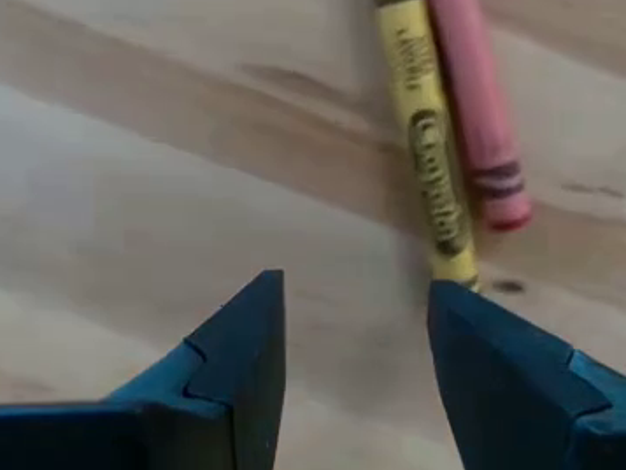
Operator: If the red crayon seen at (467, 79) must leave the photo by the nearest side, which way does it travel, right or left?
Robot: right
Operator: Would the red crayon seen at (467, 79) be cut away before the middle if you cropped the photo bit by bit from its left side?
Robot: no
